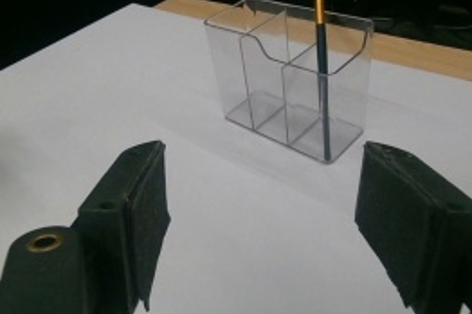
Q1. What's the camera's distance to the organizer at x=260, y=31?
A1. 32.3 centimeters, roughly.

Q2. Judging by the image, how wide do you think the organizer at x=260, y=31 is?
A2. Just about 13.4 centimeters.

